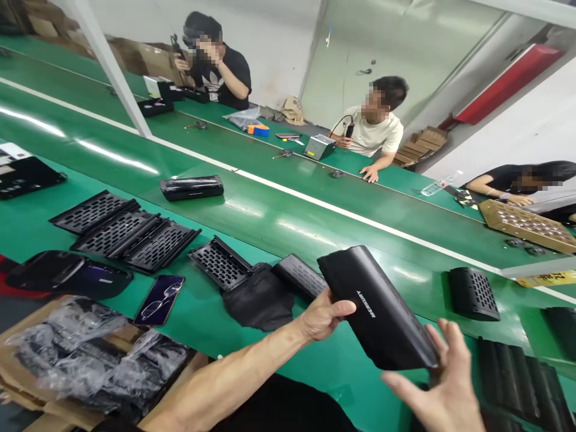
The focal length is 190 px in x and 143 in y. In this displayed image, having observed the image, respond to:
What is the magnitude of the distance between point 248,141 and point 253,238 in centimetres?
91.2

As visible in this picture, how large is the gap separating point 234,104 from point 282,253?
1.83 meters

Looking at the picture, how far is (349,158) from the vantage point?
1.38 metres

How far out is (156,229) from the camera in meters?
0.63

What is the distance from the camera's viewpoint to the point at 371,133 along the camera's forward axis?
1.33m

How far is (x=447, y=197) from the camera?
128.5 centimetres

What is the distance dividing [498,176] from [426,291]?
53.63 inches

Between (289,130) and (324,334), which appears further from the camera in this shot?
(289,130)

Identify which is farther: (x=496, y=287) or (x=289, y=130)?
(x=289, y=130)

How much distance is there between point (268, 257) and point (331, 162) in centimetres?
93.2

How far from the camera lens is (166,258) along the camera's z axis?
0.57 meters

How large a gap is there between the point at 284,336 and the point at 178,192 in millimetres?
735

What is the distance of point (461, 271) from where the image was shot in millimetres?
791

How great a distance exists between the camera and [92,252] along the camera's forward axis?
1.858ft

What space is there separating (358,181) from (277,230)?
0.71 metres

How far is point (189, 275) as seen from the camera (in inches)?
24.60

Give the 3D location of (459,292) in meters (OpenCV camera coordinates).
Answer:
(0.673, 0.401, 0.727)

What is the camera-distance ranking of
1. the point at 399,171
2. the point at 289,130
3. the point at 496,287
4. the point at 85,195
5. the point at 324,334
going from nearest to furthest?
the point at 324,334 < the point at 85,195 < the point at 496,287 < the point at 399,171 < the point at 289,130

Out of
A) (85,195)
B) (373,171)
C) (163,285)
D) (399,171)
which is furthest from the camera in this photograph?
(399,171)

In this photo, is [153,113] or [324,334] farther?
[153,113]

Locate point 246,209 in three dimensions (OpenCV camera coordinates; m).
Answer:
(-0.188, -0.040, 0.862)

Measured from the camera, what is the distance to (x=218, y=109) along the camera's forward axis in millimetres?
1540

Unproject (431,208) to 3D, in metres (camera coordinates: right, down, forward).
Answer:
(0.893, -0.058, 1.175)
